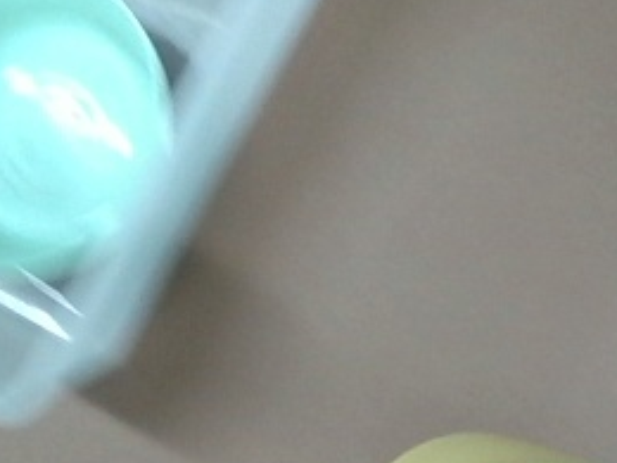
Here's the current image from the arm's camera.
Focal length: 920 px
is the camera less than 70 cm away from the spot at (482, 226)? Yes.
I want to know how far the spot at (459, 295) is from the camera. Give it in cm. 37.7 cm.
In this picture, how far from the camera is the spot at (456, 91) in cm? 38.3 cm.
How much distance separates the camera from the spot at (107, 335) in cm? 37.9 cm.
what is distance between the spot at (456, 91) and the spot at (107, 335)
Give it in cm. 17.4 cm.
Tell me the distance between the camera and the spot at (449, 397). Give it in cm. 37.4 cm.
